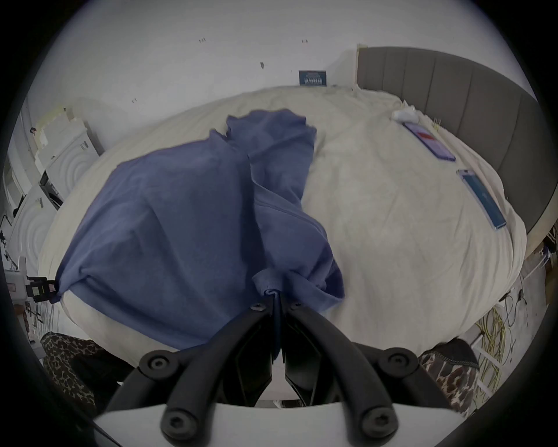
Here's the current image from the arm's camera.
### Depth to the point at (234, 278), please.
13.4 centimeters.

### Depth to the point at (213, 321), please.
11.6 centimeters.

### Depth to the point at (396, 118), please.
31.0 centimeters.

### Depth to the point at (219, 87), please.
77.7 centimeters.

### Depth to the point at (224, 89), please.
79.5 centimeters.

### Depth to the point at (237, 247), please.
15.1 centimeters.

